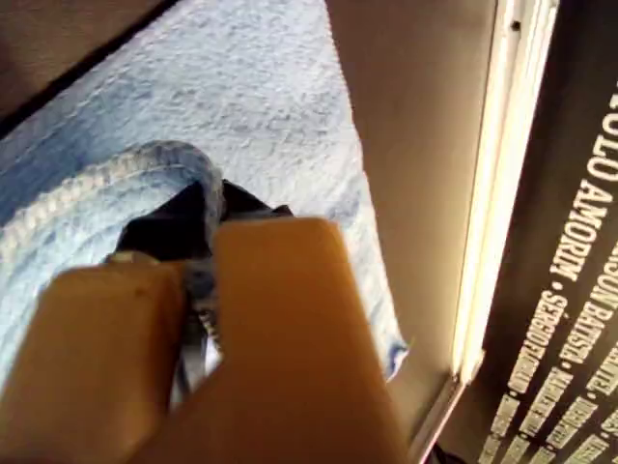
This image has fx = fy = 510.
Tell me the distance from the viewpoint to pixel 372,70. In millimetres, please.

229 mm

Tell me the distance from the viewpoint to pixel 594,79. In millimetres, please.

349 mm

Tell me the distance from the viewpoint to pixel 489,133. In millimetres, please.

334 mm

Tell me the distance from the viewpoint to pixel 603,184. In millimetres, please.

413 mm

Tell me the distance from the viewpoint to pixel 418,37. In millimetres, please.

241 mm

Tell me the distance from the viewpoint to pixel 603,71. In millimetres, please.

340 mm

